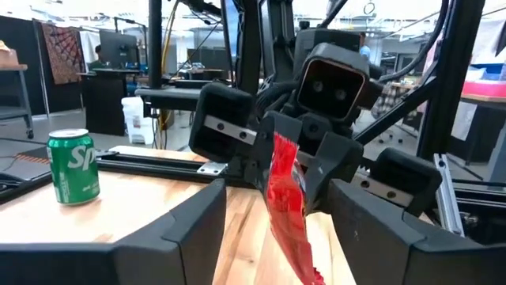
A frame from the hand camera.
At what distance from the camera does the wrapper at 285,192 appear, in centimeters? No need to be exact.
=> 10
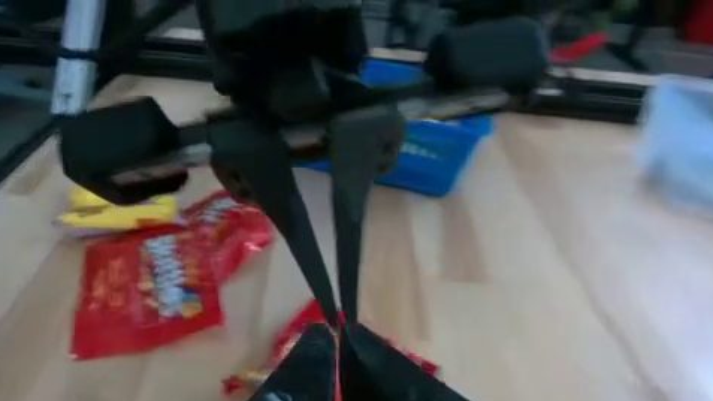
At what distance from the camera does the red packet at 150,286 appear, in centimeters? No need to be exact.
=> 24
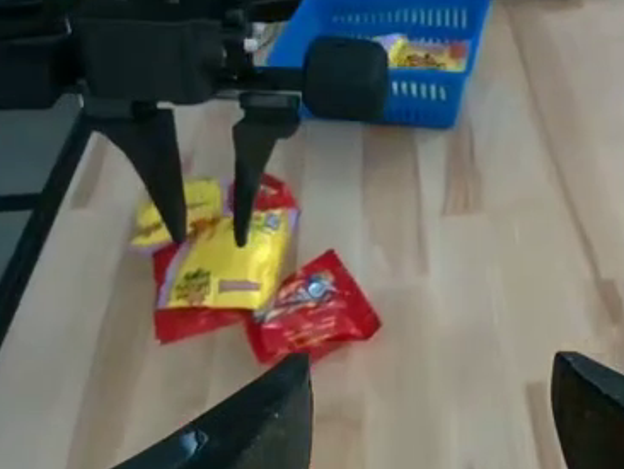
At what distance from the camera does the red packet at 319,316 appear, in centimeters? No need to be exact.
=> 32
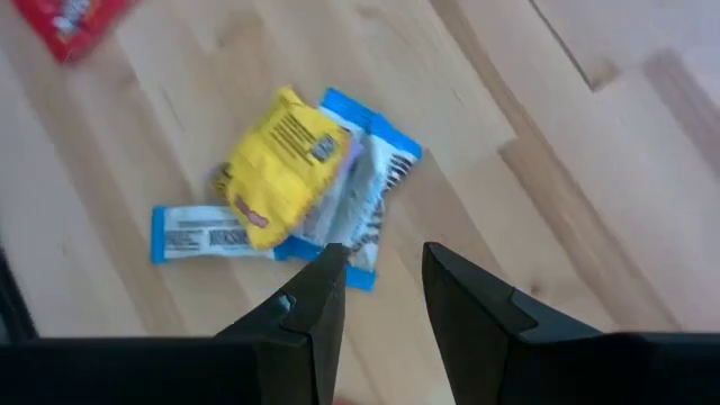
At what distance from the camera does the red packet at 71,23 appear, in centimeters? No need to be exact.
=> 24
